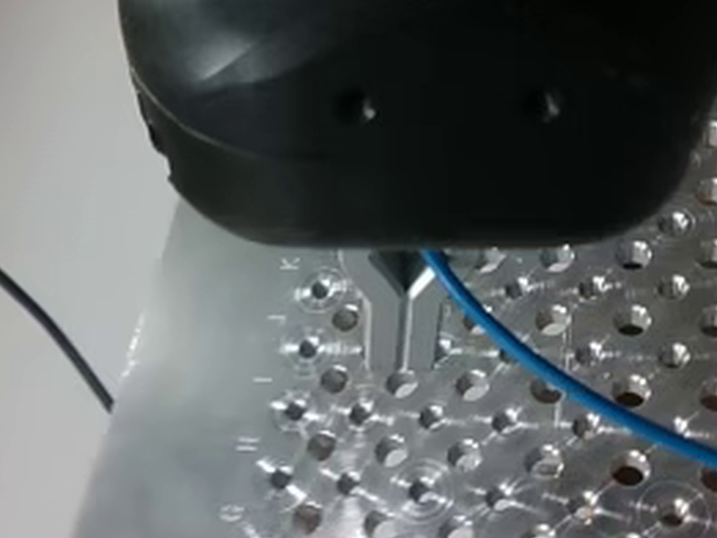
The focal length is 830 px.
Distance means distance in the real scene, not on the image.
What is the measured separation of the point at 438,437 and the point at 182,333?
0.091 m

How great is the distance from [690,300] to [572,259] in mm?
33

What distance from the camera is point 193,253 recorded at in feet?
0.915

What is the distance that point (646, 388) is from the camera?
0.701ft

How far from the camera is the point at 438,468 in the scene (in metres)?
0.218

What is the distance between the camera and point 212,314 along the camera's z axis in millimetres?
264

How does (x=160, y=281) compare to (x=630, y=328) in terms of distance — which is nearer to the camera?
(x=630, y=328)

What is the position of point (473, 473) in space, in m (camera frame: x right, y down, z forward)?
(0.030, 0.053, 0.215)

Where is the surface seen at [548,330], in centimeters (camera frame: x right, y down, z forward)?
(5.2, 1.7, 23.0)

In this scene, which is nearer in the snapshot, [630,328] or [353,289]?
[630,328]

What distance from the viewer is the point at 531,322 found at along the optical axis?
23.2 cm

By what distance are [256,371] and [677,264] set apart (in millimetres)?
122

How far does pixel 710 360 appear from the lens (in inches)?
8.37

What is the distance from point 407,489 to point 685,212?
108mm

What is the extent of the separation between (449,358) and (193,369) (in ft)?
0.261

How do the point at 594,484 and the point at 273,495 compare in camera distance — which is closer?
the point at 594,484

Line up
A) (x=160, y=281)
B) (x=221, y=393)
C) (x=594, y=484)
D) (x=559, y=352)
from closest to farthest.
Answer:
(x=594, y=484) < (x=559, y=352) < (x=221, y=393) < (x=160, y=281)

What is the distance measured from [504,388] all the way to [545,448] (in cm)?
2.0

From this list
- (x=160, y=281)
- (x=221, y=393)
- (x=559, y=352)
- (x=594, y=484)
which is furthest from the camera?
(x=160, y=281)

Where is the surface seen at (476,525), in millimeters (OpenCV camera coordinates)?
(30, 64, 208)

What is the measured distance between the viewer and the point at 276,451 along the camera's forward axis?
233 mm

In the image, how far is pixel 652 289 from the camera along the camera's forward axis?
0.743 ft

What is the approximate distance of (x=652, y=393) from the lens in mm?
212
